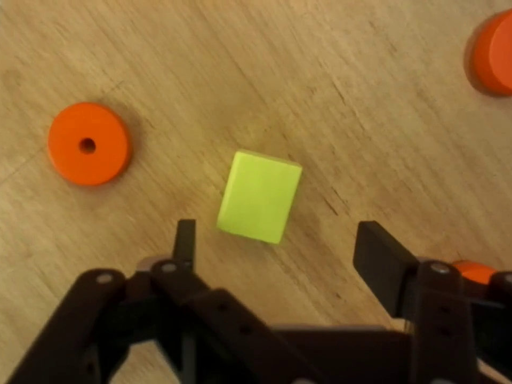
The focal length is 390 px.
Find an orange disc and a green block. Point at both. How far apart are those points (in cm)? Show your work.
Orange disc: pixel (89, 145), depth ~ 17.8 cm
Green block: pixel (263, 175), depth ~ 15.9 cm
Offset across the image ~ 7.7 cm
Depth offset = 17.8 - 15.9 = 1.9 cm
Straight-line distance = sqrt(offset across the image**2 + depth offset**2) = sqrt(7.7**2 + 1.9**2) = 7.9 cm
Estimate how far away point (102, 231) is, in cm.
19.2
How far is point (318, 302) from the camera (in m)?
0.201
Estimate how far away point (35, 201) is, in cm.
18.8
